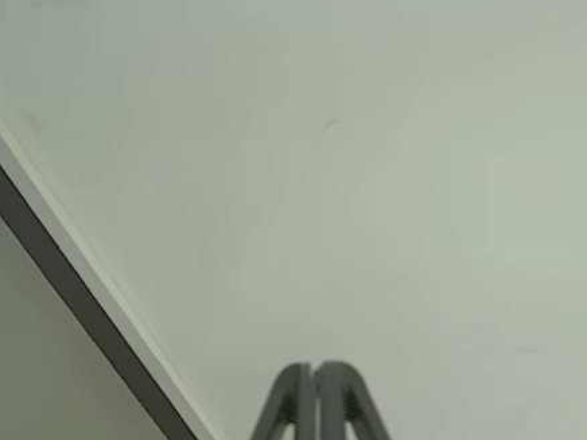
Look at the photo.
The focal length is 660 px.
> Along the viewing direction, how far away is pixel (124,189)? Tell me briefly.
That's 27.0 in.
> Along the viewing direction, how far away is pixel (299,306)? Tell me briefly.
That's 28.7 in.
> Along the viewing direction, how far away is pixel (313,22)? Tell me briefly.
That's 22.7 in.
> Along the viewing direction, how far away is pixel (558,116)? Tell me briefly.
That's 23.1 in.
